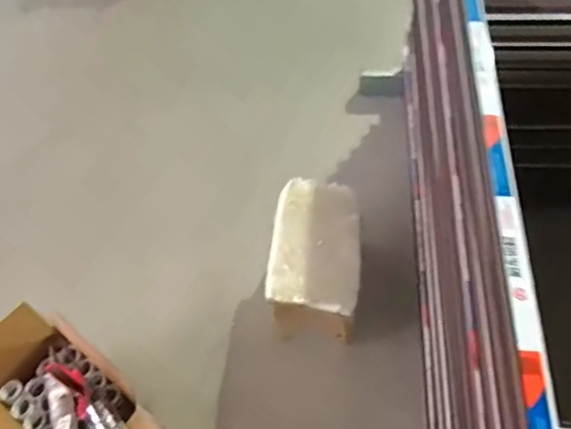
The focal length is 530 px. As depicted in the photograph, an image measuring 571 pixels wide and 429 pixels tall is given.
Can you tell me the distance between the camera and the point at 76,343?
1.359 metres

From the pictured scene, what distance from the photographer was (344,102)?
2043 mm

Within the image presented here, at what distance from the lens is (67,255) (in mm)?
2198

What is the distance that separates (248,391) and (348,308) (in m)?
0.424

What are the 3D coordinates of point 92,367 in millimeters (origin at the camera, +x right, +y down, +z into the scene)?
(-470, 371, 1302)

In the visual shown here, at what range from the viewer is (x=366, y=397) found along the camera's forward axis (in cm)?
143.5

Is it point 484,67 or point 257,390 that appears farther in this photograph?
point 257,390

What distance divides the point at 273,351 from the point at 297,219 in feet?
1.304

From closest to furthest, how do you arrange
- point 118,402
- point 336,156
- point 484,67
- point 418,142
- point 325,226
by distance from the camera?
point 484,67 → point 118,402 → point 325,226 → point 418,142 → point 336,156

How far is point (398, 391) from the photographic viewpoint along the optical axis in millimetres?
1406

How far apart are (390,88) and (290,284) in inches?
44.13

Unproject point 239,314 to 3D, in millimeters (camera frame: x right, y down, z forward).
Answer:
(-137, 299, 1596)

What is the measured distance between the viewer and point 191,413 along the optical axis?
1.511 m

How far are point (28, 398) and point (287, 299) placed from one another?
0.653 metres

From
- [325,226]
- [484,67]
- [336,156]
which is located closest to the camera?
[484,67]

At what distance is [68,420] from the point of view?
3.816ft

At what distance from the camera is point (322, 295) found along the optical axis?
4.431 ft

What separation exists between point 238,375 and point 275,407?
137 millimetres

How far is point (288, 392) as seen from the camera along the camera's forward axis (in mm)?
1503

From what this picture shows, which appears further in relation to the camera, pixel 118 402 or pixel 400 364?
pixel 400 364

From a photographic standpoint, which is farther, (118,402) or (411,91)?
(411,91)

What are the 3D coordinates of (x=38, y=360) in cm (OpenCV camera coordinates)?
(-60.8, 35.8, 131.8)

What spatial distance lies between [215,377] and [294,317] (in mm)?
285
